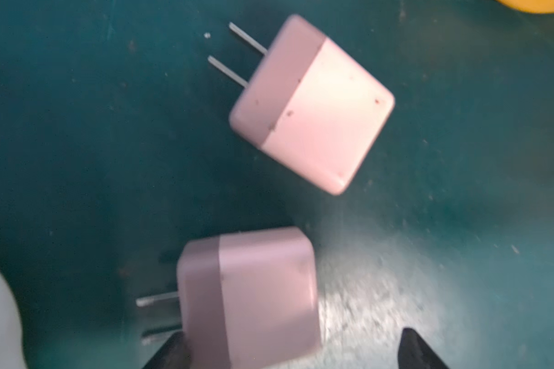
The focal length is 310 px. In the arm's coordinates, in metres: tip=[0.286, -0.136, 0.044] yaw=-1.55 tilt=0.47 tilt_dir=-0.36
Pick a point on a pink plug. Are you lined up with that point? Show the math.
Pink plug: at (245, 302)
Spot straight below the gripper: (291, 317)
Offset right in the picture ≈ -0.015 m
Offset up in the picture ≈ 0.006 m
Picture right, in the arm's axes = (cos(yaw), sin(yaw)) = (cos(-1.55), sin(-1.55)) = (0.021, -1.000)
Picture up, in the arm's axes = (-sin(yaw), cos(yaw)) = (1.000, 0.021)
Move = offset right · picture right + offset up · picture up = -0.015 · (0.021, -1.000) + 0.006 · (1.000, 0.021) = (0.006, 0.015) m
Target = tip + move = (0.286, -0.136) + (0.006, 0.015) = (0.292, -0.121) m
Distance to move = √(0.006² + 0.015²) = 0.016 m
Lined up (within 0.02 m)? 0.016 < 0.02, so yes
